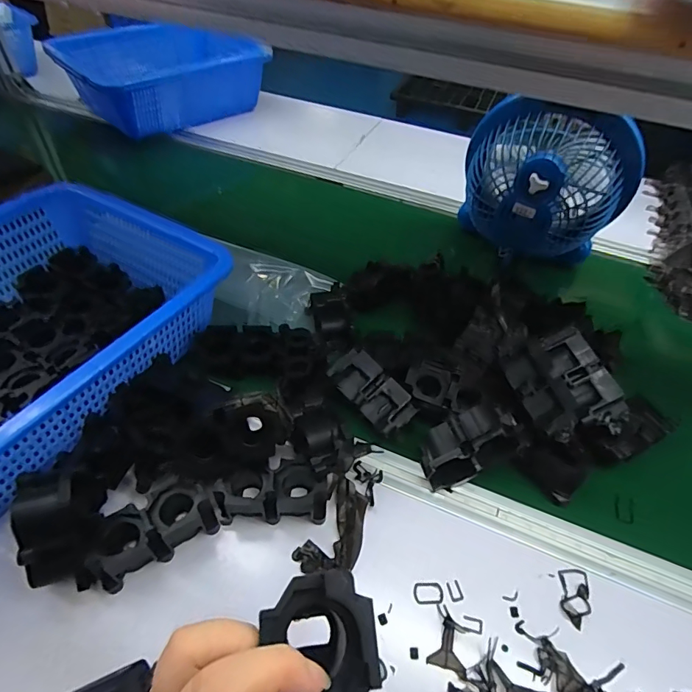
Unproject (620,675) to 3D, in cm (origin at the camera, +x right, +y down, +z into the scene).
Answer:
(21.8, 26.1, 35.1)

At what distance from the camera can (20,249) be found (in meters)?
0.558

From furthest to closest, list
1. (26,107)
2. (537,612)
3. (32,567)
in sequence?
(26,107), (537,612), (32,567)

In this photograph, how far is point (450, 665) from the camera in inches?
13.80

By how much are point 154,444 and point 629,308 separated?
3.164ft

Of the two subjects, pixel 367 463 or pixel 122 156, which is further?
pixel 122 156

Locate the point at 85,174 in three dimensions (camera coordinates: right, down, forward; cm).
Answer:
(-69.4, -45.5, 118.0)

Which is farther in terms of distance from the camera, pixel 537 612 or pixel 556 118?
pixel 556 118

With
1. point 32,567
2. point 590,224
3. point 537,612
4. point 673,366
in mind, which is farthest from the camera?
point 673,366

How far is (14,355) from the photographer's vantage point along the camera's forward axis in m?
0.470

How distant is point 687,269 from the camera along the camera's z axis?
671 millimetres

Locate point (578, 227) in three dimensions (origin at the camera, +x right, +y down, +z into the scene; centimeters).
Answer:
(31.9, -16.3, 60.8)

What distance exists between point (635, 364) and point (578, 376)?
0.700m

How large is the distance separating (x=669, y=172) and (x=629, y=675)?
0.923 m

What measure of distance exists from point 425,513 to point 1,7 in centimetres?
141.0

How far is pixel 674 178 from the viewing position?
35.00 inches

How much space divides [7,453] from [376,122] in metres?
0.966

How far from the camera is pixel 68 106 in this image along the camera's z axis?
1025mm

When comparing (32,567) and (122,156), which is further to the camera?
(122,156)

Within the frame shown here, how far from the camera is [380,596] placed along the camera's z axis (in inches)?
15.00

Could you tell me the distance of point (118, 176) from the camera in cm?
107.9

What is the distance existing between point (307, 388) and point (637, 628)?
1.204 feet

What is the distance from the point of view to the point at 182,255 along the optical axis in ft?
1.733
